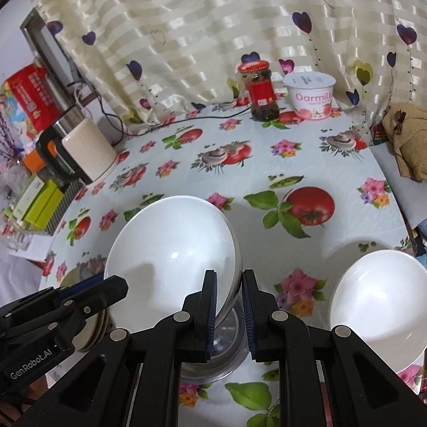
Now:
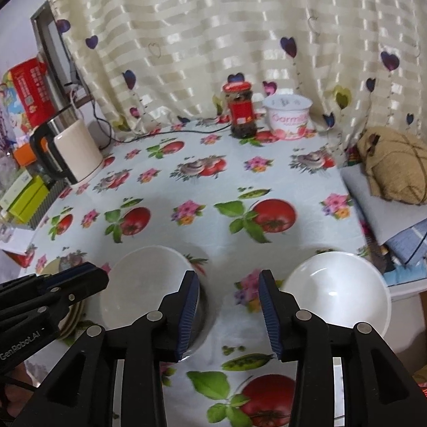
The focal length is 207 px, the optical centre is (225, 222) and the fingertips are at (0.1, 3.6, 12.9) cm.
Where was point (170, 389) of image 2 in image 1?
[207, 402]
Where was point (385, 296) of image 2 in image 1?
out of view
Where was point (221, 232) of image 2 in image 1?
[254, 227]
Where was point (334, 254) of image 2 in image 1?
[385, 253]
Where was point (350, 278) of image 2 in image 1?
[400, 278]
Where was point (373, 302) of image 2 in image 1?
[422, 303]
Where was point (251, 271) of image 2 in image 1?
[291, 271]
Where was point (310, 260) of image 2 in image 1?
[361, 260]
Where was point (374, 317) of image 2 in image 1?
[421, 318]
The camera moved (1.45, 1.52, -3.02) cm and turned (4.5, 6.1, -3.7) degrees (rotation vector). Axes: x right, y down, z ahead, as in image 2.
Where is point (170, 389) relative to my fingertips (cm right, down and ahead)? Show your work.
Same point in image 1: (207, 402)
Lens distortion: too large to triangulate
Estimated depth: about 17.4 cm
Right of the camera: about -6.4 cm
Down from the camera: about 19.1 cm
From the fingertips = (right, down, depth) - fingertips = (-6.4, 19.1, 17.4) - (0.1, 3.6, 12.9) = (-6.5, 15.5, 4.5) cm
If I closed now, would that point be between the fingertips? no
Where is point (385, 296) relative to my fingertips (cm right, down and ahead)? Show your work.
Same point in image 1: out of view, so can't triangulate
Estimated depth: about 14.3 cm
Right of the camera: about 15.2 cm
Down from the camera: about 7.0 cm
From the fingertips = (right, down, depth) - fingertips = (15.2, 7.0, 14.3) - (0.1, 3.6, 12.9) = (15.1, 3.4, 1.4) cm
If I closed now, would that point be between the fingertips? no
